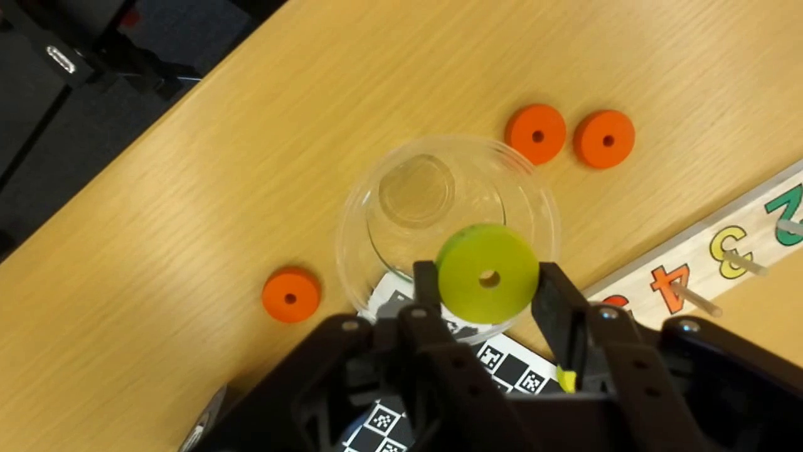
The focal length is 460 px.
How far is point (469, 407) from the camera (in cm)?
8.3
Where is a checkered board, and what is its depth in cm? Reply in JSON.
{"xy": [522, 372], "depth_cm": 33.6}
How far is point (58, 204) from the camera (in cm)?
121.8
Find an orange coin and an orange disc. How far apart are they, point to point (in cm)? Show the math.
Orange coin: pixel (291, 290), depth ≈ 29.7 cm
Orange disc: pixel (606, 130), depth ≈ 28.7 cm
Gap across the image ≈ 22.3 cm
Depth gap = 29.7 − 28.7 = 1.0 cm
Total distance = √(gap across the image² + depth gap²) = √(22.3² + 1.0²) = 22.3 cm
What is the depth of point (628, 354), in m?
0.100
